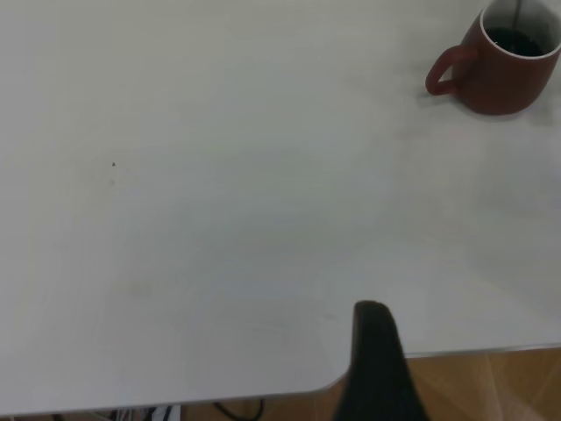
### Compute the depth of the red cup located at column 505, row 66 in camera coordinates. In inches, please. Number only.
20.4

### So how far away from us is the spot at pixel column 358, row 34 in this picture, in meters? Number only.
0.624

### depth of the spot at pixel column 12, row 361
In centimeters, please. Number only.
46.0

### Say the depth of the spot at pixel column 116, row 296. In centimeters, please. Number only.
48.5

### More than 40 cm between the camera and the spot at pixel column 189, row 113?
Yes

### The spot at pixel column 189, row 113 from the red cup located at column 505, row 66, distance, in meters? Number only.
0.319

